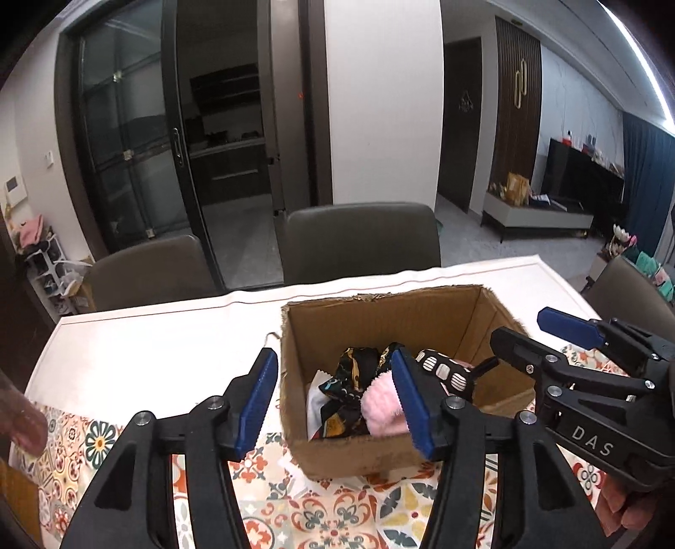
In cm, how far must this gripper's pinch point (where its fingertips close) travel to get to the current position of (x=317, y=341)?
16.2

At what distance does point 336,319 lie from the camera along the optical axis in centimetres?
27.3

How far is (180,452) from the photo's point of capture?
0.06m

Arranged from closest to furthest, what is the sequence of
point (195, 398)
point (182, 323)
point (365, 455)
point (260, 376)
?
point (260, 376) < point (365, 455) < point (195, 398) < point (182, 323)

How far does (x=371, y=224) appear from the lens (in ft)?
1.89

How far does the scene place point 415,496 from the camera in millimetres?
215

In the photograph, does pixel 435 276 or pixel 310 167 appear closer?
pixel 435 276

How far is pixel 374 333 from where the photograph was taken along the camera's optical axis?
0.29 metres

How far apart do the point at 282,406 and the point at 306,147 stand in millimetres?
1333

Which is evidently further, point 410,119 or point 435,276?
point 410,119

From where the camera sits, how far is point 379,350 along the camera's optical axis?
30.9 cm

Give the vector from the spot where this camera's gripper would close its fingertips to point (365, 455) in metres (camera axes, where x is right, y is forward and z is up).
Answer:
(0.024, 0.039, -0.095)

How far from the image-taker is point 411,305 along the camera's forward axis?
0.27m

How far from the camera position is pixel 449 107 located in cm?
239.5

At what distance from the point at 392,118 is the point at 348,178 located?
376mm

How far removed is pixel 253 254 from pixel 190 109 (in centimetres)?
231.4

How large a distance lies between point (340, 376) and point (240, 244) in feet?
7.06

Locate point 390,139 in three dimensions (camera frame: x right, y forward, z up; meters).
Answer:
(0.273, 1.094, 0.715)

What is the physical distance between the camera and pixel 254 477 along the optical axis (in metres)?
0.24

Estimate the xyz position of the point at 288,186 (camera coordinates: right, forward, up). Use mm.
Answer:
(-260, 1382, 571)

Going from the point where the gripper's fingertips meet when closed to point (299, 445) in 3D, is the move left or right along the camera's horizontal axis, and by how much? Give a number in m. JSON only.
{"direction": "left", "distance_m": 0.023}

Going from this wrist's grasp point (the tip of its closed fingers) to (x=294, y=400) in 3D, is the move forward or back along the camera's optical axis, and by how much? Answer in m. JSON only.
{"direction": "forward", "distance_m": 0.075}

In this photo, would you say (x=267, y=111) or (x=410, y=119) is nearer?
(x=410, y=119)

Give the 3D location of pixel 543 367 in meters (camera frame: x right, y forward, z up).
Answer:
(0.101, 0.090, -0.038)

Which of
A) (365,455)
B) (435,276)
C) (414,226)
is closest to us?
(365,455)

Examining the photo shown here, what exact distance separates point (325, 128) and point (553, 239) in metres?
2.83

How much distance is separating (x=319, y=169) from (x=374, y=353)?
1.08 meters
